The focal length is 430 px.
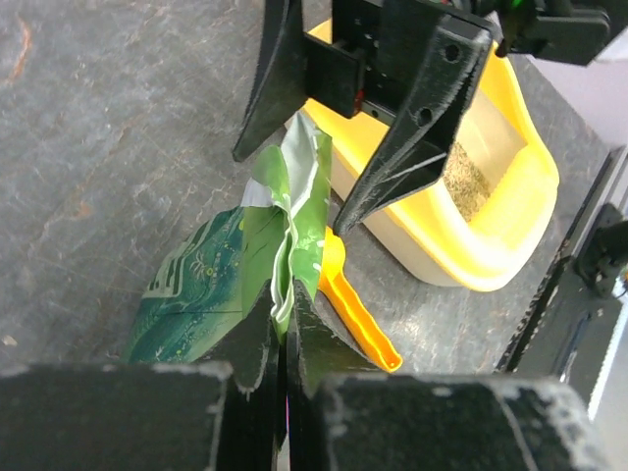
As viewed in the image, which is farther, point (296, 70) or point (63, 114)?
point (63, 114)

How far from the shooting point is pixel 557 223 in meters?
0.702

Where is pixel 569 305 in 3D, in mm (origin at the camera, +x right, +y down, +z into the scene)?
(371, 102, 634)

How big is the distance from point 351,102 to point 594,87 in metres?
0.810

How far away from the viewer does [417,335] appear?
50.1 centimetres

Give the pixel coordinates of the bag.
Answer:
(202, 285)

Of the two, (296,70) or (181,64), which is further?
(181,64)

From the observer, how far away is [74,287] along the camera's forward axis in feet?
1.178

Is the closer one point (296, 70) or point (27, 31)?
point (296, 70)

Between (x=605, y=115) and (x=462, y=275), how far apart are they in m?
0.684

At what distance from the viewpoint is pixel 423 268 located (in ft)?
1.588

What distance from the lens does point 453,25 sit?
0.651 feet

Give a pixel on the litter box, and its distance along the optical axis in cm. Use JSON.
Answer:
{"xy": [496, 266], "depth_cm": 45.7}

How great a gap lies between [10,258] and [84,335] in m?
0.091

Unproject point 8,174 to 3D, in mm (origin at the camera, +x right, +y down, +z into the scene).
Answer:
(-278, -56, 367)

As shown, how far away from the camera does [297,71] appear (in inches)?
11.22

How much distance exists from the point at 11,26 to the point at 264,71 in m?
0.340

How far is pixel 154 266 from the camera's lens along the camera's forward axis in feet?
1.299

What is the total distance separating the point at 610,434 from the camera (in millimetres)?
573
